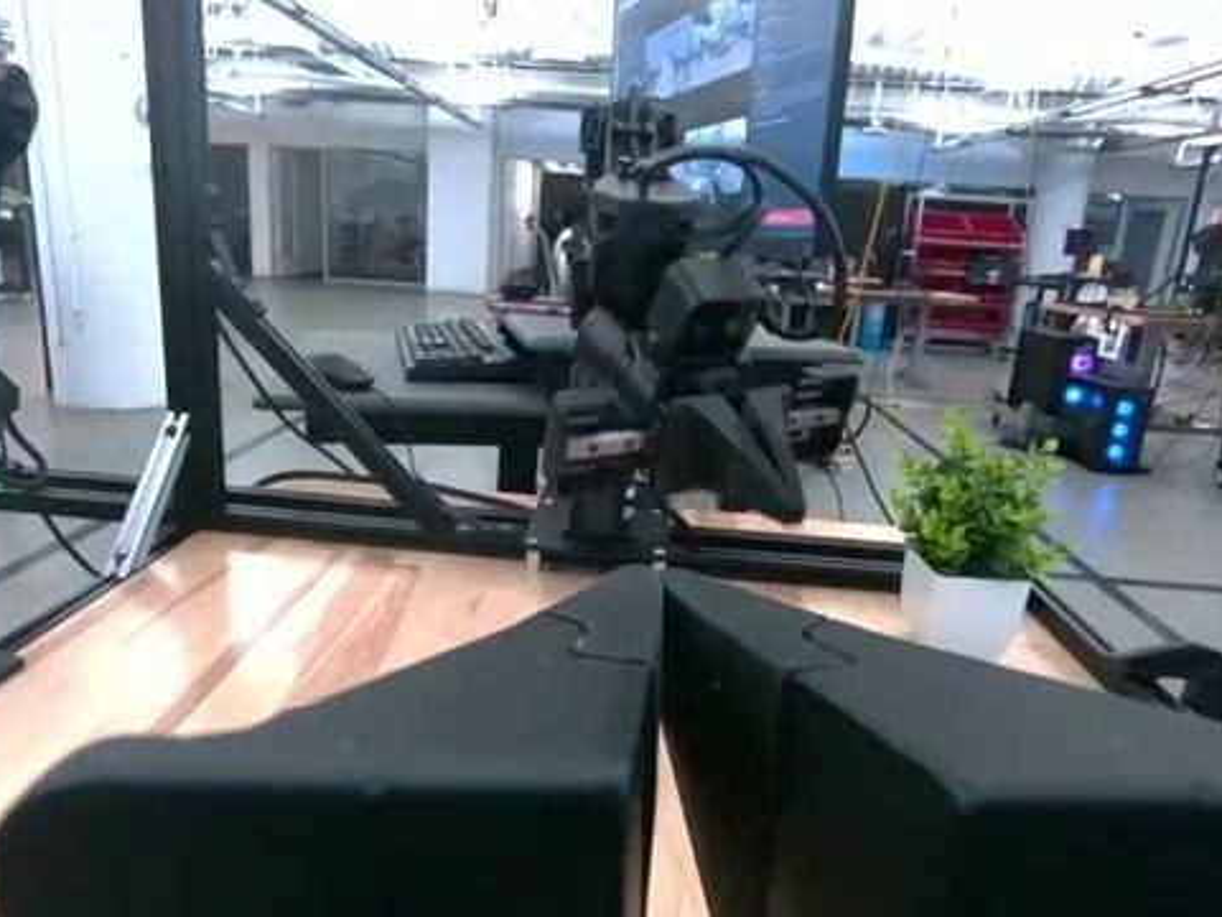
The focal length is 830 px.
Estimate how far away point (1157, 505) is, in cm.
364.1
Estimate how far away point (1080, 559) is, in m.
2.994
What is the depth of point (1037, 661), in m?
0.594
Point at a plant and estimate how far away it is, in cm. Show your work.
Pixel: (971, 513)
Edge pixels: (972, 577), (980, 442)
Size in pixels = sqrt((980 - 972)^2 + (577 - 442)^2) = 135 px
Physical size: about 9.2 cm
Distance from the camera = focal length * physical size / size in pixels = 830 * 9.2 / 135 = 56.6 cm
